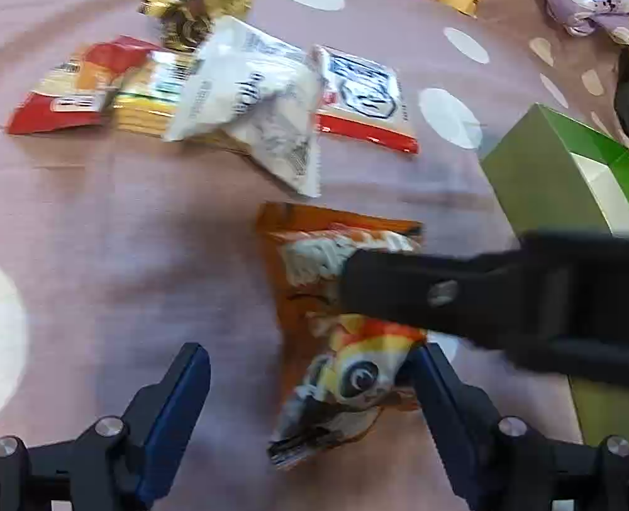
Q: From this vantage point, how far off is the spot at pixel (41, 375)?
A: 11.3 centimetres
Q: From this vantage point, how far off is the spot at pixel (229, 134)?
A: 16.9 centimetres
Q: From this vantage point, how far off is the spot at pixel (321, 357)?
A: 11.8 centimetres
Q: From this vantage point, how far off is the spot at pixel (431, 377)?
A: 9.4 centimetres
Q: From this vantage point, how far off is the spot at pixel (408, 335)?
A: 11.0 centimetres
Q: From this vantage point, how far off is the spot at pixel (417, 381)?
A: 10.2 centimetres
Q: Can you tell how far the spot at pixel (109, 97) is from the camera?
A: 16.0 centimetres
